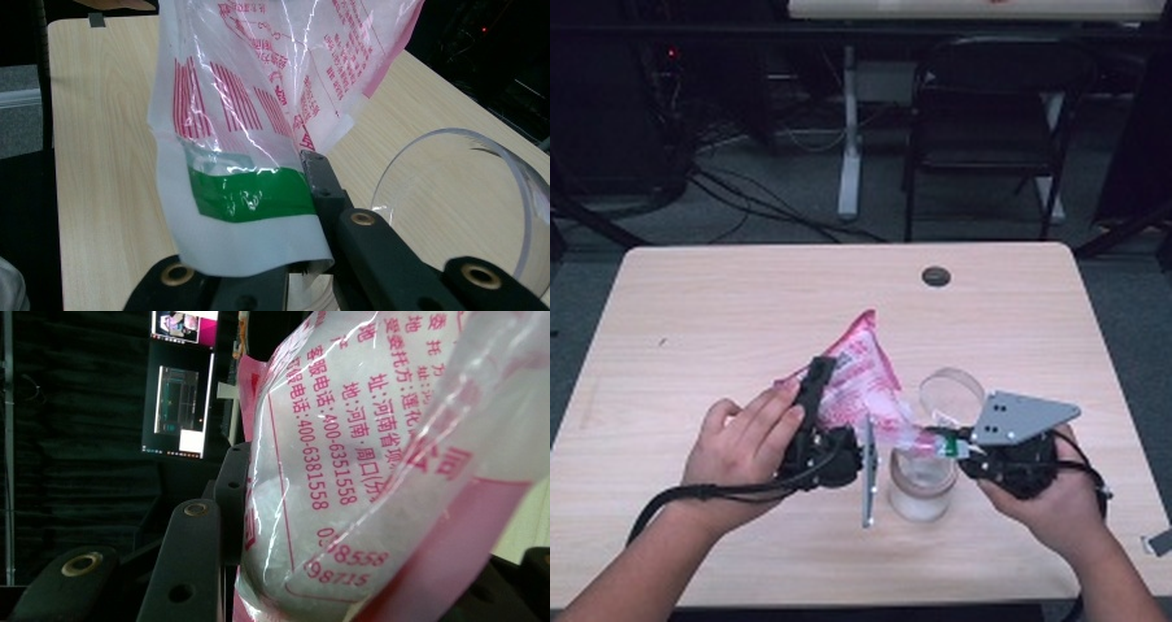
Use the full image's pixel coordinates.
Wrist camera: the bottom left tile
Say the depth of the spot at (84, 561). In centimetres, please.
6.4 cm
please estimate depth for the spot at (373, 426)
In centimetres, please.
7.4 cm
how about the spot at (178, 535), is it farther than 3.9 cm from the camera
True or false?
true
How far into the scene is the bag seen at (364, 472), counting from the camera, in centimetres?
7.4 cm
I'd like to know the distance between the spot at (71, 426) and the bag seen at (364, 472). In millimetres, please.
2293 mm
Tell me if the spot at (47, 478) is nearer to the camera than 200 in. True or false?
true
